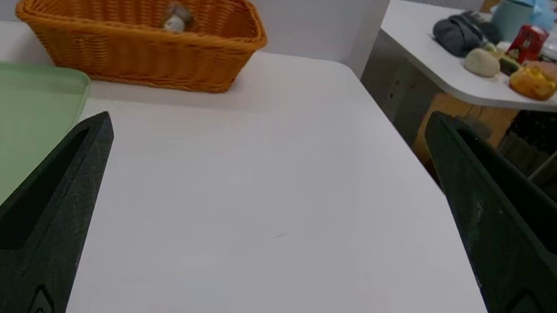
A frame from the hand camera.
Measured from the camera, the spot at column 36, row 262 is 6.9 cm away.
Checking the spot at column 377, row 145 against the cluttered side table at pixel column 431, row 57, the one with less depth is the spot at column 377, row 145.
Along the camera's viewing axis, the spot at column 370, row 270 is 35.2 cm out.
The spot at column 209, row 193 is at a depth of 37.7 cm.
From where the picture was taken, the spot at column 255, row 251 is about 33.6 cm away.
